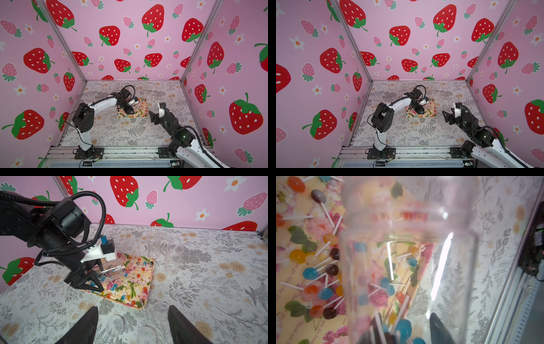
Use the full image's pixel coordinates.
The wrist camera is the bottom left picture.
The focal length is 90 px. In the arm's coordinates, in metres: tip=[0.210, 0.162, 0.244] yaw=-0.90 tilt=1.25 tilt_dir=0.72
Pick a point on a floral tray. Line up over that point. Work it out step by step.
Floral tray: pixel (152, 268)
Going straight down, the gripper lands at: (146, 341)
Gap right in the image ≈ 0.050 m
Gap up in the image ≈ 0.219 m
Image right, in the arm's axes = (cos(yaw), sin(yaw)) = (cos(-0.90), sin(-0.90)) = (0.622, -0.783)
Image up, in the arm's axes = (-sin(yaw), cos(yaw)) = (0.783, 0.622)
Move = gap right * image right + gap up * image up = 0.050 * (0.622, -0.783) + 0.219 * (0.783, 0.622) = (0.203, 0.097) m
Goal = tip + move = (0.210, 0.162) + (0.203, 0.097) = (0.413, 0.259) m
Length of the move = sqrt(0.203^2 + 0.097^2) = 0.225 m
Lined up to begin with (within 0.02 m)? 0.225 >= 0.02, so no
